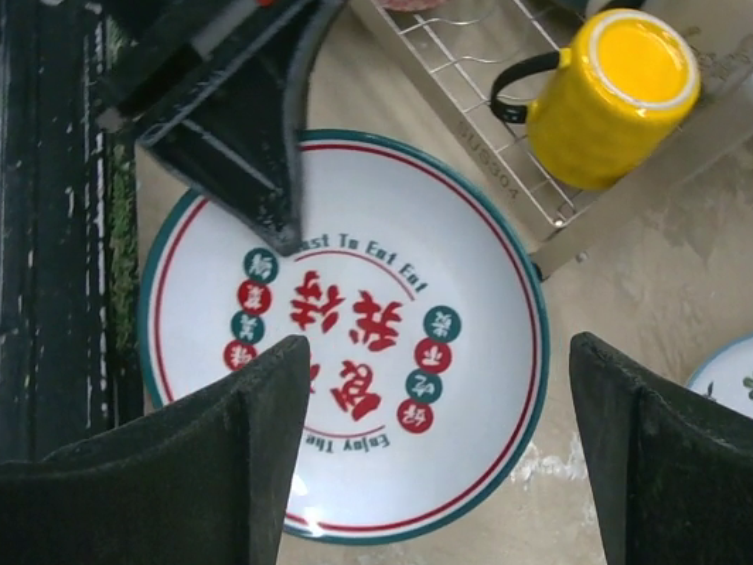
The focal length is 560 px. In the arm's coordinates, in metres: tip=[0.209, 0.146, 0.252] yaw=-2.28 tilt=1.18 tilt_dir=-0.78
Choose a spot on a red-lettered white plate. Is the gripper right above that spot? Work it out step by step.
Red-lettered white plate: at (411, 290)
Where the gripper would land: (396, 394)
Error right in the picture ≈ 0.004 m
Error up in the picture ≈ 0.047 m
Picture right, in the arm's axes = (cos(yaw), sin(yaw)) = (cos(-2.28), sin(-2.28)) = (-0.651, -0.759)
Picture up, in the arm's axes = (-sin(yaw), cos(yaw)) = (0.759, -0.651)
Move = error right · picture right + error up · picture up = 0.004 · (-0.651, -0.759) + 0.047 · (0.759, -0.651) = (0.033, -0.034) m
Target = tip + move = (0.209, 0.146) + (0.033, -0.034) = (0.242, 0.112) m
Distance to move = √(0.033² + (-0.034)²) = 0.047 m
Lined up (within 0.02 m)? 0.047 ≥ 0.02, so no
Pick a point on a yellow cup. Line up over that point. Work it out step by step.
Yellow cup: at (624, 82)
Where the gripper would land: (396, 394)
Error right in the picture ≈ 0.128 m
Error up in the picture ≈ 0.177 m
Picture right, in the arm's axes = (cos(yaw), sin(yaw)) = (cos(-2.28), sin(-2.28)) = (-0.651, -0.759)
Picture up, in the arm's axes = (-sin(yaw), cos(yaw)) = (0.759, -0.651)
Move = error right · picture right + error up · picture up = 0.128 · (-0.651, -0.759) + 0.177 · (0.759, -0.651) = (0.051, -0.212) m
Target = tip + move = (0.209, 0.146) + (0.051, -0.212) = (0.260, -0.066) m
Distance to move = √(0.051² + (-0.212)²) = 0.218 m
Lined up to begin with (within 0.02 m)? 0.218 ≥ 0.02, so no
